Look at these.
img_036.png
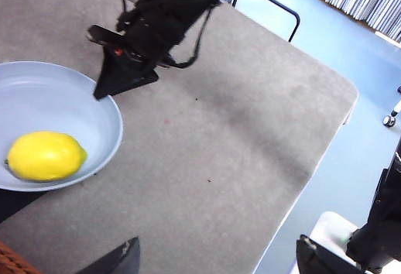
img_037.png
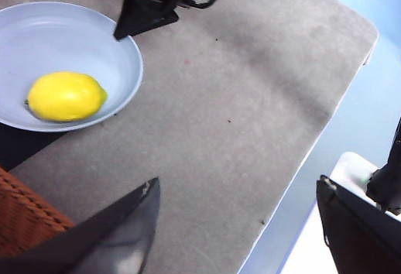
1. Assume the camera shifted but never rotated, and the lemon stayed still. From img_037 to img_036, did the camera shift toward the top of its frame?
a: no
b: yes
b
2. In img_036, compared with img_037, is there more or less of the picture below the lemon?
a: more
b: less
b
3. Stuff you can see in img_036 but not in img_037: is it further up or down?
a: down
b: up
b
